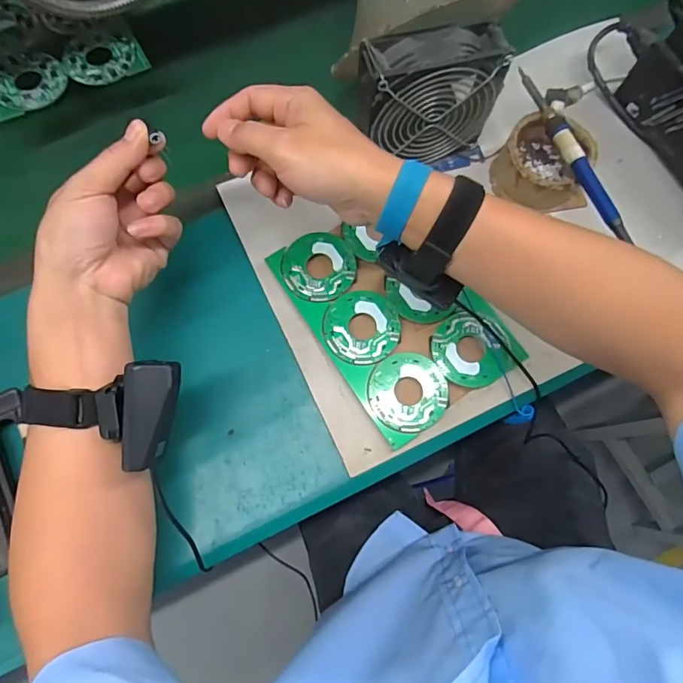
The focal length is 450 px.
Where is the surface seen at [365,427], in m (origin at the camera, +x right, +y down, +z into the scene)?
(0.021, 0.077, 0.405)

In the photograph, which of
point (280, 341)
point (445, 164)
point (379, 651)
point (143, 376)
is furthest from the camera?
point (445, 164)

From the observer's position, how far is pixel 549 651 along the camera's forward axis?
24.8 centimetres

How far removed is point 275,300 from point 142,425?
0.588 ft

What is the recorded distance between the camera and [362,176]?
29.1cm

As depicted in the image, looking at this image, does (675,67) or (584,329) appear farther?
(675,67)

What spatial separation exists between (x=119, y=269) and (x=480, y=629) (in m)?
0.35

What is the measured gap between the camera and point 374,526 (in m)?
0.58

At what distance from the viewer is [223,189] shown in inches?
17.85

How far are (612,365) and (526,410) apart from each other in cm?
11.2

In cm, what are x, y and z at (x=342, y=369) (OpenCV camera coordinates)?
(0.1, 2.5, 40.6)

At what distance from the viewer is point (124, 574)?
30.3 cm

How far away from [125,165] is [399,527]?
18.75 inches

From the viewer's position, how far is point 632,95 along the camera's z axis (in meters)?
0.47

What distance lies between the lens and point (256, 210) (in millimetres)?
451

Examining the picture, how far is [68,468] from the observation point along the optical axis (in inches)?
11.66

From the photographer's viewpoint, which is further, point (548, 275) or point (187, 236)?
point (187, 236)

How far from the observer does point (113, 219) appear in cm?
30.6

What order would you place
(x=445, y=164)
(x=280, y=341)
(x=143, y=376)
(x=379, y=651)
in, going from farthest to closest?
(x=445, y=164)
(x=280, y=341)
(x=379, y=651)
(x=143, y=376)

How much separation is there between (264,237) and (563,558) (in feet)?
1.22

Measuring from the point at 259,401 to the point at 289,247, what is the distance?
0.15 metres

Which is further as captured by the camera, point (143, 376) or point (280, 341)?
point (280, 341)

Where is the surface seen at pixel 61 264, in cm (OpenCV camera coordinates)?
(-18.0, -4.9, 29.1)
